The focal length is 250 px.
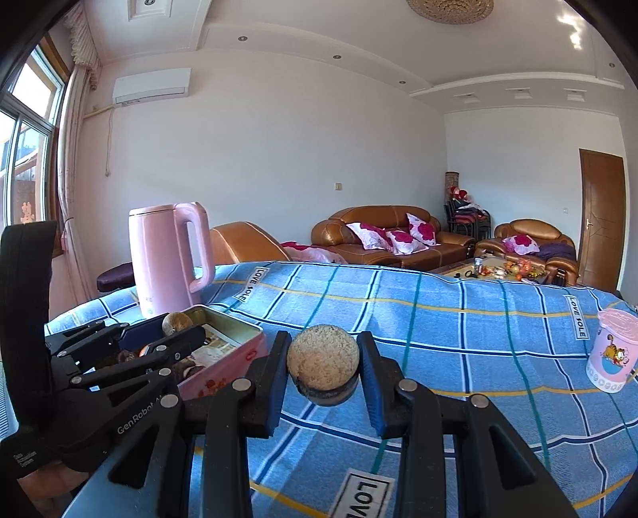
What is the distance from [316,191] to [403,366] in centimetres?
261.0

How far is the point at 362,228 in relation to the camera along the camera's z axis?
2.407 metres

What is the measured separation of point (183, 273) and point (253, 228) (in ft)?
3.237

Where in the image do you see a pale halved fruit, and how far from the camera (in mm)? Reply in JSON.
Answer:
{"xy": [323, 357], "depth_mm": 100}

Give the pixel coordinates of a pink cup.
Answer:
[612,351]

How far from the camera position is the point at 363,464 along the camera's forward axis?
0.148 meters

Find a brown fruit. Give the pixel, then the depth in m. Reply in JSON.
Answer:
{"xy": [176, 322], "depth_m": 0.162}

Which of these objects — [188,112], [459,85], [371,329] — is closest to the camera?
[371,329]

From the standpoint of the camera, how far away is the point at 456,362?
0.254 m

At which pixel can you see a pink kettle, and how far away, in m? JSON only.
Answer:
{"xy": [168, 259], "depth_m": 0.386}

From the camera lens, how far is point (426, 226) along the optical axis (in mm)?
2979

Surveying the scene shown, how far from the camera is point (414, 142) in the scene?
3.289 m

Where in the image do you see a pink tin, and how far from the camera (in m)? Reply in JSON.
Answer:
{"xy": [235, 355], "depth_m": 0.235}

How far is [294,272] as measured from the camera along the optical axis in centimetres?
48.1

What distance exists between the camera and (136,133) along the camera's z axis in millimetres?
1506

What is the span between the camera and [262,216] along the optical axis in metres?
2.398

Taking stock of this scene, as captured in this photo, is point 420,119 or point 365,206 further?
point 420,119

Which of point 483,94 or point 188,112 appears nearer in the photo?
point 188,112

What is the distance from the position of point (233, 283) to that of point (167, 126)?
2236 mm

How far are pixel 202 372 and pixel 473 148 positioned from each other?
4.766m

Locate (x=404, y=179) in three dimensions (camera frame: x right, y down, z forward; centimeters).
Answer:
(121.8, -140.8, 329.6)

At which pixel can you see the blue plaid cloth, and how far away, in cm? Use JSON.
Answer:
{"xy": [459, 339], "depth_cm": 29.2}

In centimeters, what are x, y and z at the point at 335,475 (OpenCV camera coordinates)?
(1.0, 15.3, 14.0)
